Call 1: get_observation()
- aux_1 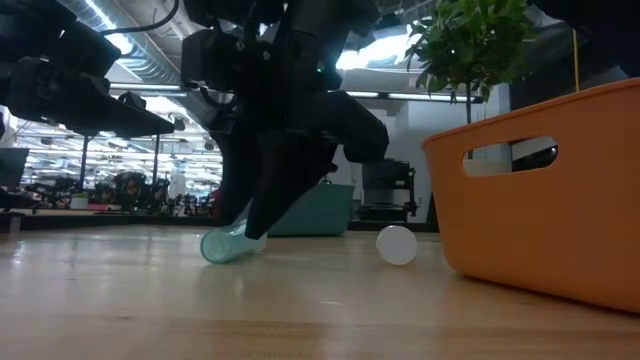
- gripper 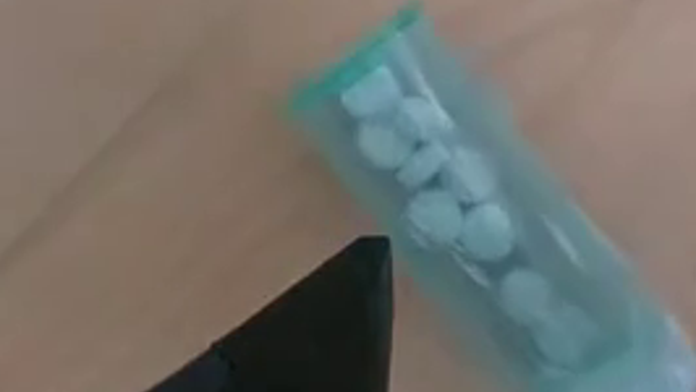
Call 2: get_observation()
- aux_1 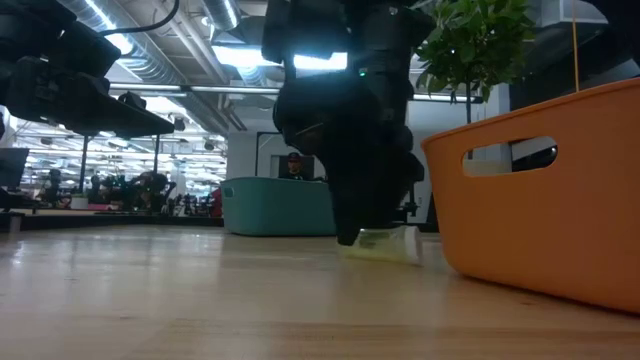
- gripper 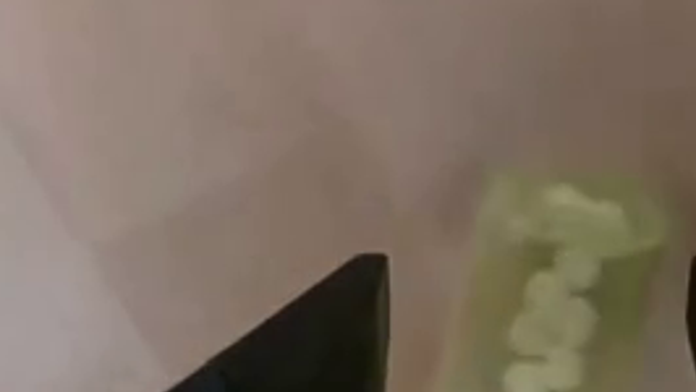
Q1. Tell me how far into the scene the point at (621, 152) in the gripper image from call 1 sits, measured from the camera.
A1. 4.8 inches

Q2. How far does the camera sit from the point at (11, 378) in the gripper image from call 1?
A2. 4.6 inches

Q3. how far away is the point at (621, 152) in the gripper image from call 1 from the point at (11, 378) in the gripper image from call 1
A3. 3.5 inches

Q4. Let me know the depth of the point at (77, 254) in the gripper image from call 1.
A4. 4.6 inches

